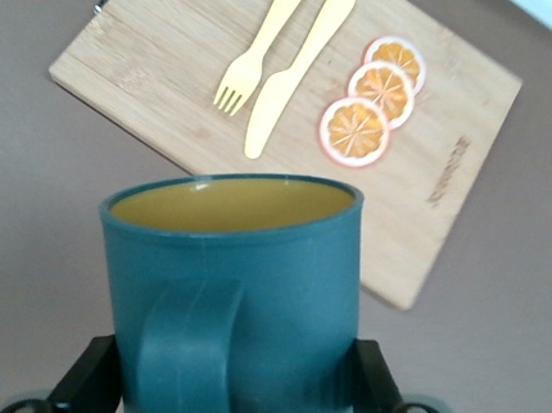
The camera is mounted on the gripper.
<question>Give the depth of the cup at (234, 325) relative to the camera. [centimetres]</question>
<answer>12.0 cm.</answer>
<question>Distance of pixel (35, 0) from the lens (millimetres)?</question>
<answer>383 mm.</answer>
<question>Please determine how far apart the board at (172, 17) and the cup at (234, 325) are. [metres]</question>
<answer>0.330 m.</answer>
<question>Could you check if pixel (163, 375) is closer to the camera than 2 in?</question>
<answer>No.</answer>
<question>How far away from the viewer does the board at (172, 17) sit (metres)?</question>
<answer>0.387 m.</answer>
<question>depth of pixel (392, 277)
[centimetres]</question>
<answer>39.3 cm.</answer>
